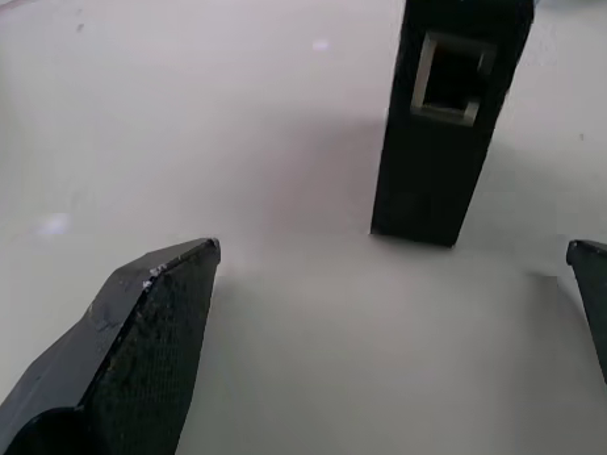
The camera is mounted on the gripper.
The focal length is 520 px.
(1) Estimate how far the surface at x=155, y=264 lies from the surface at x=234, y=354 in the physical scene.
Solution: Looks like 2.8 cm.
(2) How far away does the surface at x=540, y=330 sit from the point where this was shot?
Solution: About 9.8 cm.
(3) Roughly how far is the surface at x=478, y=267 from the surface at x=540, y=330 in the actual scene?
Solution: Estimated: 1.8 cm.
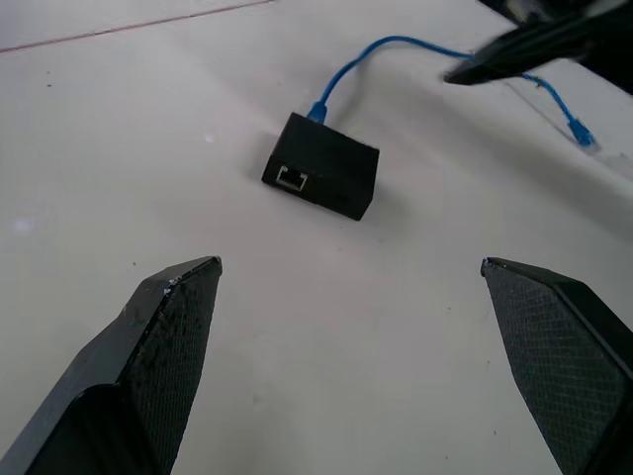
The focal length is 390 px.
(4) Estimate how far the surface at x=247, y=162 lies from the surface at x=356, y=90 in the physical scene.
Solution: Looks like 12.4 cm.
(5) How far away does the surface at x=440, y=151 sit from the point where this was shot?
Solution: About 27.9 cm.
(6) Roughly how far is the surface at x=440, y=151 from the surface at x=187, y=306 in the actual scene?
Solution: Estimated: 24.3 cm.
